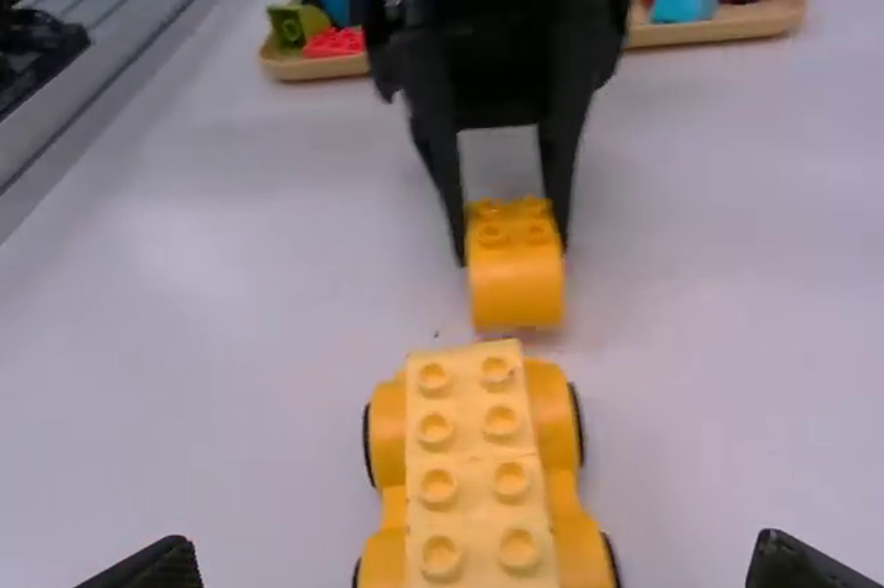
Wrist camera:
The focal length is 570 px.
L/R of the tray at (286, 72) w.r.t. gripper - Left.
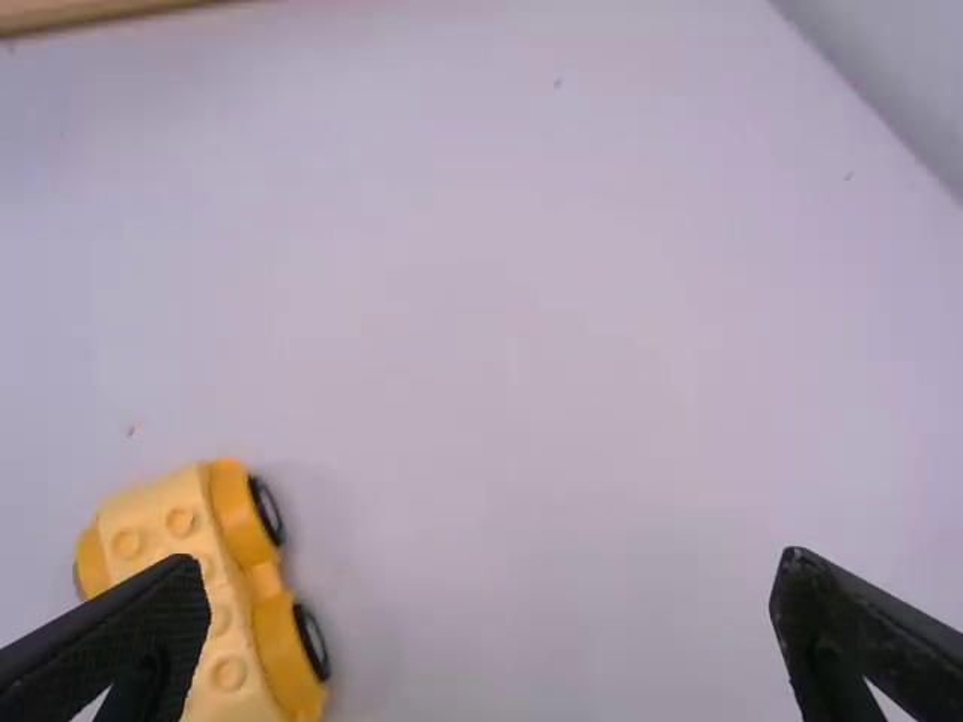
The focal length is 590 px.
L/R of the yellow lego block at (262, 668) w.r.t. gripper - Left.
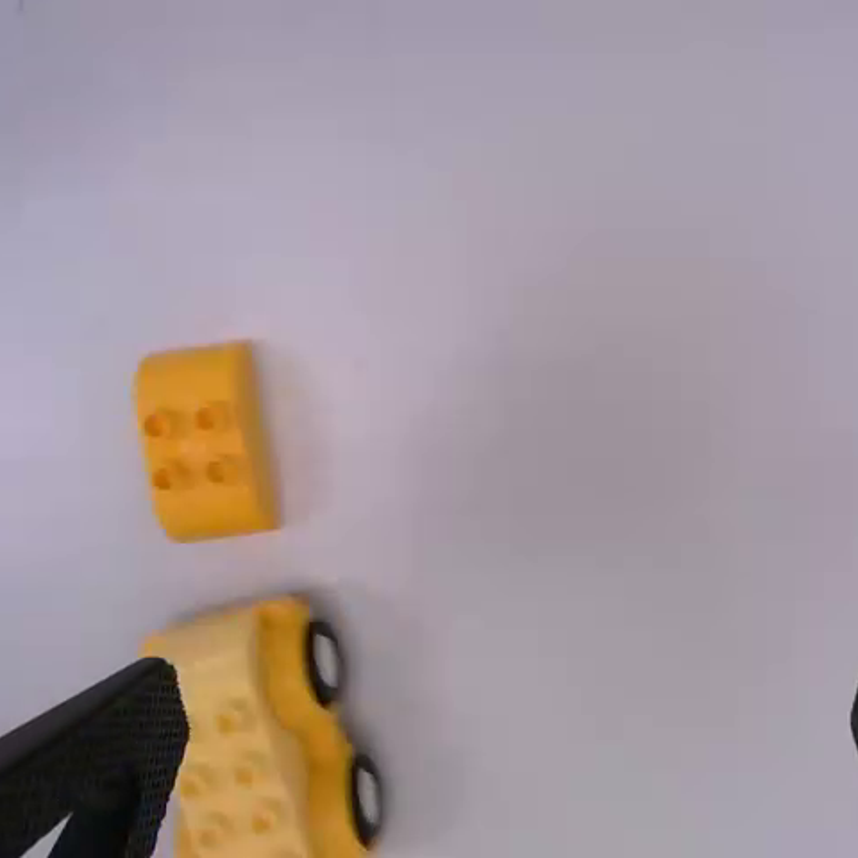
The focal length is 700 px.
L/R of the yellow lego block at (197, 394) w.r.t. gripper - Left.
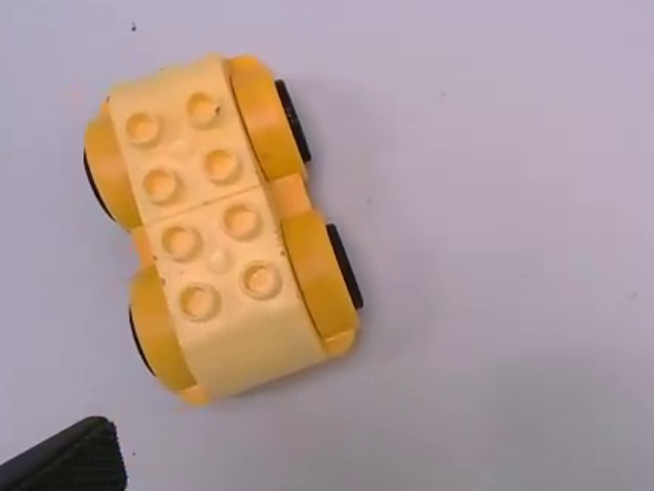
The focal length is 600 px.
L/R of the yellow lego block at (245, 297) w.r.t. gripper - Left.
